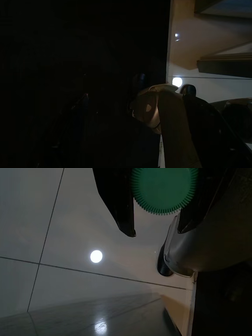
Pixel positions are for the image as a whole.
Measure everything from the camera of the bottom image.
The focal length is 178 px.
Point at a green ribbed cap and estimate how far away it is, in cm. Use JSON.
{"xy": [164, 180], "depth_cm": 7.7}
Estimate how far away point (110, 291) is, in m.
0.620
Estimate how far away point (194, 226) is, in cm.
9.9
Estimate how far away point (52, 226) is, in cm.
61.3
